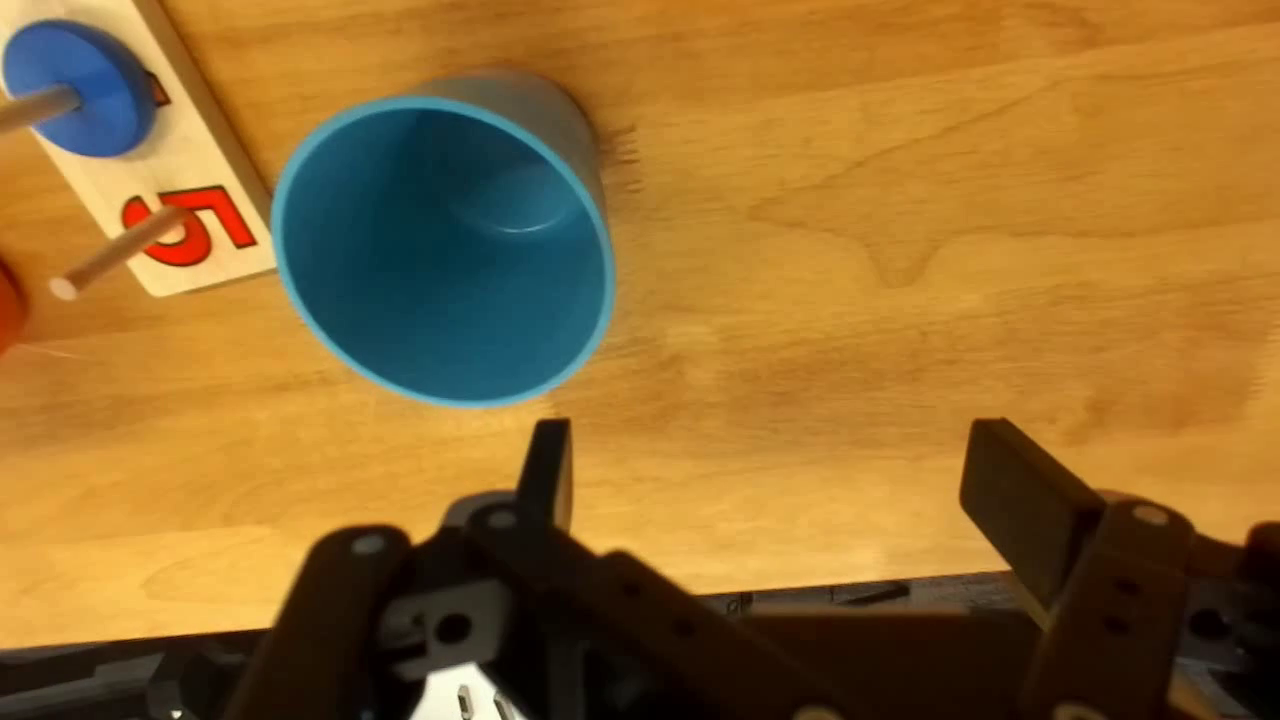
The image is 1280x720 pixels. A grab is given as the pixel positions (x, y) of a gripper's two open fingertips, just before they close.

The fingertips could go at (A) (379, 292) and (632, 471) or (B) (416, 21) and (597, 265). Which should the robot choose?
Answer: B

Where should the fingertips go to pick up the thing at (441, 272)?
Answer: [[381, 66], [636, 231]]

